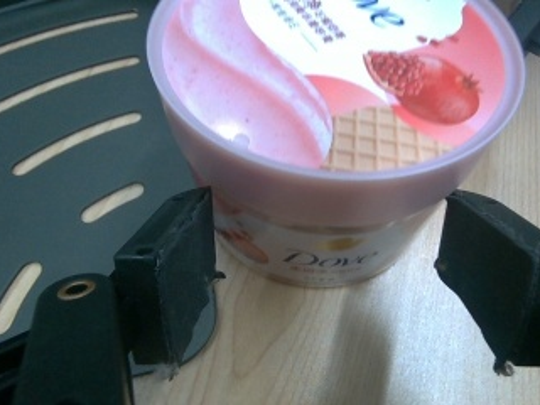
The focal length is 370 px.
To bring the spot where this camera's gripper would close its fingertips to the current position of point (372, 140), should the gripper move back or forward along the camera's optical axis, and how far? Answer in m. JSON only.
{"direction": "back", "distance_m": 0.028}

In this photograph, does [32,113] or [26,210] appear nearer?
[26,210]

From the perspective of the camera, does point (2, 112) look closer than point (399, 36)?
No

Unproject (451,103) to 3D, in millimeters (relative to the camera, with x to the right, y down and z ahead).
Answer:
(45, -25, 88)

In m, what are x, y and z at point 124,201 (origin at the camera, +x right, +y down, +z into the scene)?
(-0.060, 0.000, 0.155)

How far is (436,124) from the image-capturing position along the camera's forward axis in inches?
3.37

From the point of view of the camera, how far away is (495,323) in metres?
0.07

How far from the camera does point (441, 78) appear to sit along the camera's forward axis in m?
0.09

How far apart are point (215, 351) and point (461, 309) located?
0.09 metres

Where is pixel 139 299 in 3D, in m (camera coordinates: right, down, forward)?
(-0.024, 0.018, 0.069)

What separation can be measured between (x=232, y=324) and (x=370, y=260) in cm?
5.3

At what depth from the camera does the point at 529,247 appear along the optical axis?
0.07 m

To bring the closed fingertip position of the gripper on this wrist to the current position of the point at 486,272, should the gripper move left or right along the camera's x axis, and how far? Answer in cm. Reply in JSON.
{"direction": "right", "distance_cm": 2.9}

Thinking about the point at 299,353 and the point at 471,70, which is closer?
the point at 471,70

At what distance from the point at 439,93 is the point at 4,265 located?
15.8cm

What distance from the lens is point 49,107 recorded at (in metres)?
0.18

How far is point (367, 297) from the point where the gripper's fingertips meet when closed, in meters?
0.04

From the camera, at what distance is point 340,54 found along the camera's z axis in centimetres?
9.6

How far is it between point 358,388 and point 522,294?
71 mm

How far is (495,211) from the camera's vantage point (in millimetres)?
78

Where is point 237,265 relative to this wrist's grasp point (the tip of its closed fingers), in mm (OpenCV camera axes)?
(-30, 16, 28)

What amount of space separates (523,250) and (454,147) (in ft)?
0.09

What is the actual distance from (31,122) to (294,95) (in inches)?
5.70

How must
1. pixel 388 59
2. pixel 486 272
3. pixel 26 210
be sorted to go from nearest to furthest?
1. pixel 486 272
2. pixel 388 59
3. pixel 26 210

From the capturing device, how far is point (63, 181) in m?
0.16

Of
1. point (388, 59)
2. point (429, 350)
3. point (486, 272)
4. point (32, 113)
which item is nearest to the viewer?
point (486, 272)

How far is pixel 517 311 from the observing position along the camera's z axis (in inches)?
2.60
